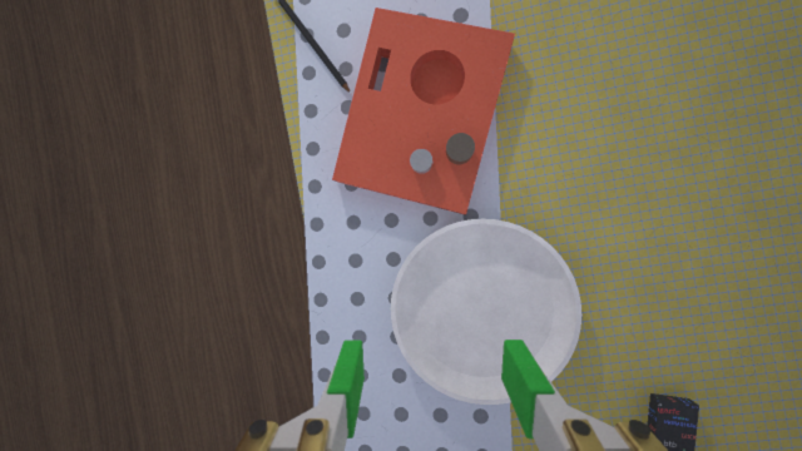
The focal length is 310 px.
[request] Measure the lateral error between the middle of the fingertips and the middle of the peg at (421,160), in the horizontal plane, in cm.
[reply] 11.6
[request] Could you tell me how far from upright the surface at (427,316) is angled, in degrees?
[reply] 90
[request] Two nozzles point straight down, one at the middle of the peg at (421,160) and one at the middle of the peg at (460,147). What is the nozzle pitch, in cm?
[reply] 3.9
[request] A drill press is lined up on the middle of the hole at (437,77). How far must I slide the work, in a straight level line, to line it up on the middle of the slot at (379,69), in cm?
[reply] 6.0
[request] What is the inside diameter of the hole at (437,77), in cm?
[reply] 5.5
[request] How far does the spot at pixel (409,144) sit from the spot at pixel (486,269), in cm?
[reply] 15.1
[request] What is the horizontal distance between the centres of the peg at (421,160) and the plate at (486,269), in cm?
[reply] 16.0
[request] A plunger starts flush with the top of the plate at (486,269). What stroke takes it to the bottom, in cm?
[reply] 1.6
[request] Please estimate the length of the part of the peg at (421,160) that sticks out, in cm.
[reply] 1.4
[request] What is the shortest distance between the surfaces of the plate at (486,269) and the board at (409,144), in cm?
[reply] 0.6
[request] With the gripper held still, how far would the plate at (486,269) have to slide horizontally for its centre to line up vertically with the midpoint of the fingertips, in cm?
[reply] 5.6
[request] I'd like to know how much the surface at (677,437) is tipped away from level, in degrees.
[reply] 0
